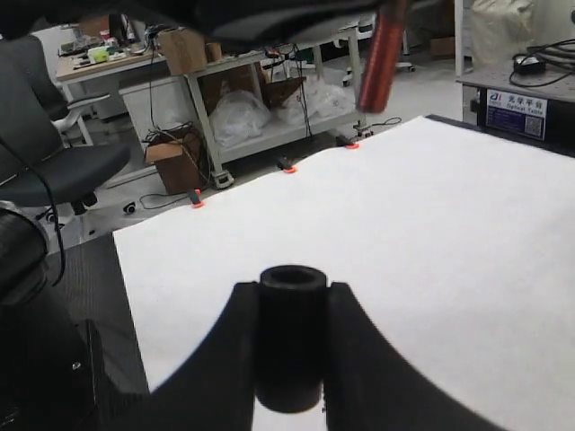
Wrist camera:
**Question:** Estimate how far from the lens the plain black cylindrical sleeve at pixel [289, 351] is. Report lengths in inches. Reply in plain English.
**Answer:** From the viewpoint of this photo, the plain black cylindrical sleeve at pixel [289, 351] is 4.0 inches away.

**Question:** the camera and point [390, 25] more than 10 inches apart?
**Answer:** No

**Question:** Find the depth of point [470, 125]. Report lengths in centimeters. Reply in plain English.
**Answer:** Point [470, 125] is at a depth of 77.8 centimeters.

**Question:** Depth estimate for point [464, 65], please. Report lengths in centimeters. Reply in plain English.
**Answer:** From where the picture was taken, point [464, 65] is about 308.5 centimeters away.

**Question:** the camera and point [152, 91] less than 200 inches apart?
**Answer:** Yes

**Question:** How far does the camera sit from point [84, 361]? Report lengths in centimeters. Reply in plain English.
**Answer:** From the lens, point [84, 361] is about 41.0 centimeters away.

